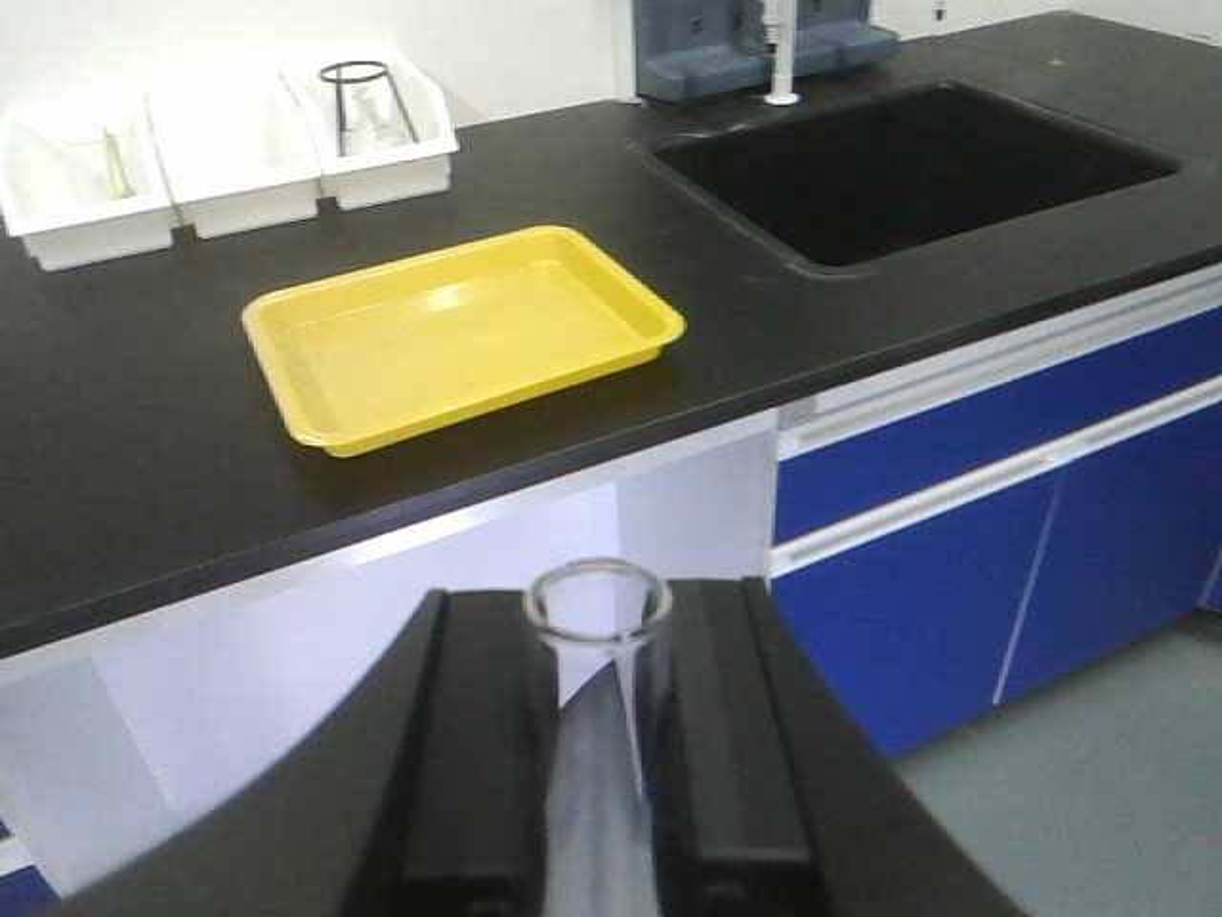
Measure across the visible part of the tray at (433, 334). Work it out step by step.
Actual span ≈ 32.9 cm
Edges: (271, 387), (626, 273)
Apparent span = √((626 - 271)² + (387 - 273)²) = 373 px
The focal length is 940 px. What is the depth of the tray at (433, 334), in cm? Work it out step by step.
Depth = focal length · actual span / apparent span = 940 · 32.9 / 373 = 82.9 cm
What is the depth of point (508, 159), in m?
1.21
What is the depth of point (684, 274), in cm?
93.3
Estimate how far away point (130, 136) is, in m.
1.07
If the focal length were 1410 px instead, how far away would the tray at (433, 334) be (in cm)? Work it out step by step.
Depth = focal length · actual span / apparent span = 1410 · 32.9 / 373 = 124.4 cm
